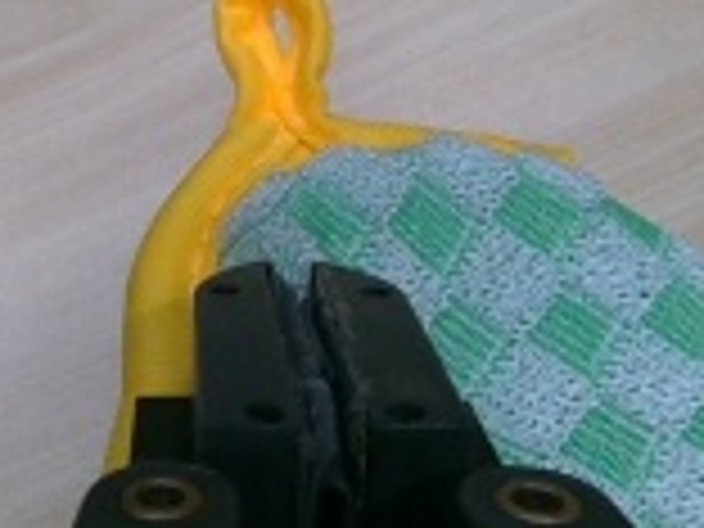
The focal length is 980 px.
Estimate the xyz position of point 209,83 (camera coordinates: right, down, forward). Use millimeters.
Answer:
(-30, -37, 202)

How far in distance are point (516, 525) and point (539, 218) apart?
0.093 m

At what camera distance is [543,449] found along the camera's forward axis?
13.3cm

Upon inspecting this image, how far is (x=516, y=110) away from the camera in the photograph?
20.5cm

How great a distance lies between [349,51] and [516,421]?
0.329 feet

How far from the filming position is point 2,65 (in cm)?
19.9

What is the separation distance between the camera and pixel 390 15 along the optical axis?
0.212 m

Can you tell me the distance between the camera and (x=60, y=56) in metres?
0.201

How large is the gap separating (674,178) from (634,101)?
18 millimetres

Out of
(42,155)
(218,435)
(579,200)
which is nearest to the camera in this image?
(218,435)

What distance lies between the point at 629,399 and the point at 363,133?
62 millimetres

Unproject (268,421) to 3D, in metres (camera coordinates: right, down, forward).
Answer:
(-0.007, 0.014, 0.084)

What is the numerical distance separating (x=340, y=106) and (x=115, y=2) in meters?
0.055

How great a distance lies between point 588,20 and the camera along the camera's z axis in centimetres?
21.6

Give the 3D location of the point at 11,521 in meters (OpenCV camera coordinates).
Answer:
(-0.060, 0.045, 0.163)

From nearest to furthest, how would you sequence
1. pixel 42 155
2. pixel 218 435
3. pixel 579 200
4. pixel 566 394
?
1. pixel 218 435
2. pixel 566 394
3. pixel 579 200
4. pixel 42 155

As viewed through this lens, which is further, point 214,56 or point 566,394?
point 214,56

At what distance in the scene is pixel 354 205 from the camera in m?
0.154

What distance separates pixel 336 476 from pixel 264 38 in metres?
0.110

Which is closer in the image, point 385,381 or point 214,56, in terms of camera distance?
point 385,381

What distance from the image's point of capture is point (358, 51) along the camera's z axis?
8.17 inches

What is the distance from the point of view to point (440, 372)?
91 millimetres
